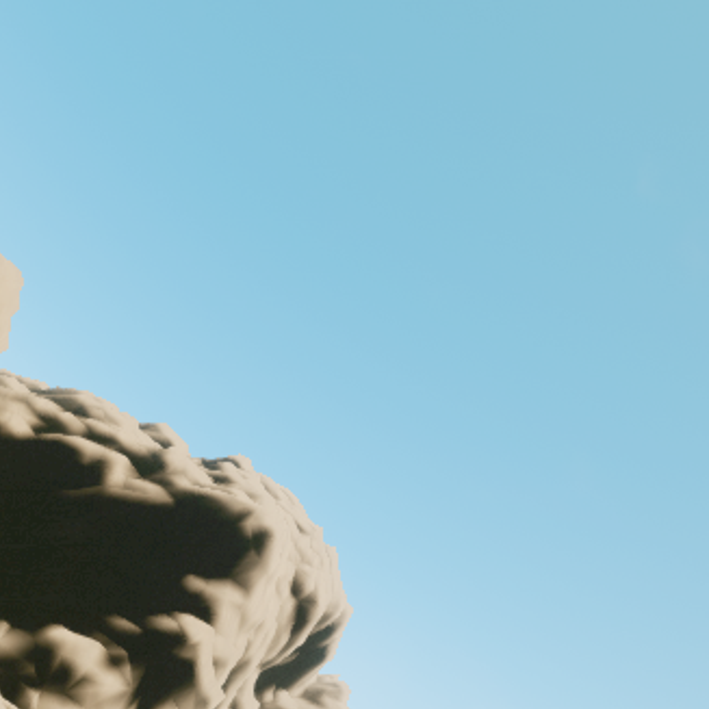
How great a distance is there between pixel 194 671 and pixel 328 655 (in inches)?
671

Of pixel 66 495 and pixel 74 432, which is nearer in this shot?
pixel 66 495

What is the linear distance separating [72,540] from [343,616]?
66.5ft

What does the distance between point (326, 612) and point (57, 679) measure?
1946 centimetres

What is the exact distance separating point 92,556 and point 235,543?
6460 millimetres

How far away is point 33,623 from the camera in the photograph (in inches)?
958

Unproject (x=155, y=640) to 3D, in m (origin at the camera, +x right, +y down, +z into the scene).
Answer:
(-7.60, 10.18, 27.02)

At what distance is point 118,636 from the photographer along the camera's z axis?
26.2 meters

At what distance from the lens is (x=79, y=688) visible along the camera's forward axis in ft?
78.0

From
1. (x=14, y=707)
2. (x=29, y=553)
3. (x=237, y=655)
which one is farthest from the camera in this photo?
(x=237, y=655)

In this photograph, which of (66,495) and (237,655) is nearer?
(66,495)

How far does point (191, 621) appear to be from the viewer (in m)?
28.2

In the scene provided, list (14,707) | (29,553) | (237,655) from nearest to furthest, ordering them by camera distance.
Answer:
(14,707)
(29,553)
(237,655)

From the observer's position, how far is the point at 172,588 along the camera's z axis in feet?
94.5

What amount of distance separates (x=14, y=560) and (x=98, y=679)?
193 inches

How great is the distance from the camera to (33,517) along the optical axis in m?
26.5

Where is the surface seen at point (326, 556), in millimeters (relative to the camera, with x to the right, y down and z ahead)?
(-2021, 10604, 41121)

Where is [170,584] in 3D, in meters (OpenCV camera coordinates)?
(-7.56, 8.78, 28.78)

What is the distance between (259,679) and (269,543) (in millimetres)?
11588

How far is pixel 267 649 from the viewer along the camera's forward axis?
36038 mm

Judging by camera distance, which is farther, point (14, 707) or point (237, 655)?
point (237, 655)

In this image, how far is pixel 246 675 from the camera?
34364 millimetres

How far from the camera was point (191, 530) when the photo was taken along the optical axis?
3016cm
